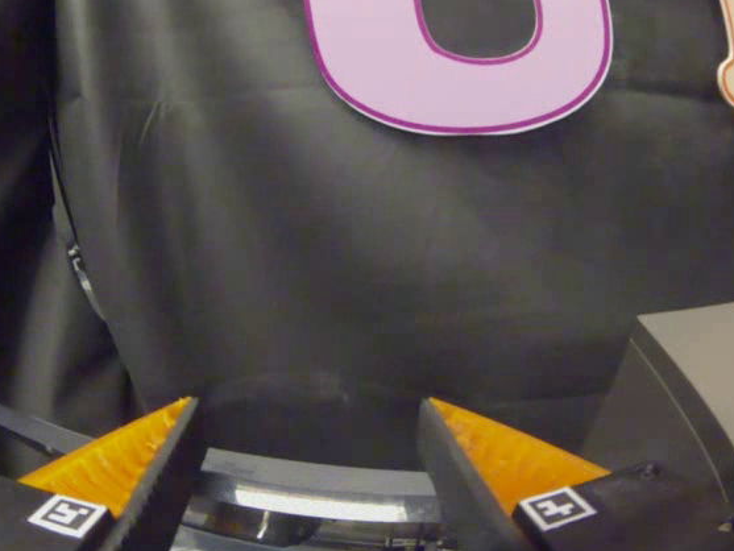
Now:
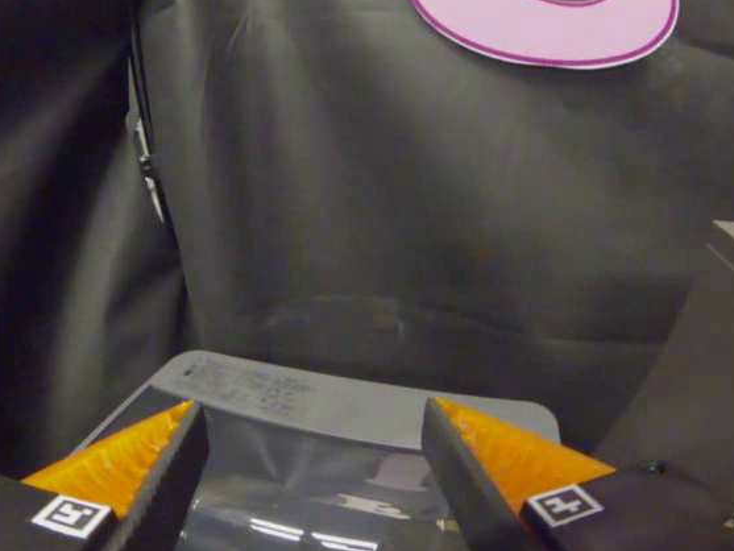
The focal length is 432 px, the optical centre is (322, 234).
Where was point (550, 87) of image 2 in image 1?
[472, 156]
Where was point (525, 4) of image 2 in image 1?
[441, 67]
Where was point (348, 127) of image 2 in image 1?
[266, 213]
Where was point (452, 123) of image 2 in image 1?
[371, 202]
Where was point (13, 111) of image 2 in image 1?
out of view
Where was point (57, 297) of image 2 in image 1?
[9, 386]
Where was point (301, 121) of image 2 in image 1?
[219, 210]
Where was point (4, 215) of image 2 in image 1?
out of view
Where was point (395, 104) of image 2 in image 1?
[312, 187]
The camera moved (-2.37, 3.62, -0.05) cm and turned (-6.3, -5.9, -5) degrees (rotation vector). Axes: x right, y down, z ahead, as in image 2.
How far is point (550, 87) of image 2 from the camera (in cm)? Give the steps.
Same point in image 1: (472, 156)
Lens distortion: too large to triangulate
Depth by eye: about 24.0 cm
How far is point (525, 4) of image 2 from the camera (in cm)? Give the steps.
Same point in image 1: (441, 67)
Lens distortion: too large to triangulate
Depth by eye: about 22.1 cm
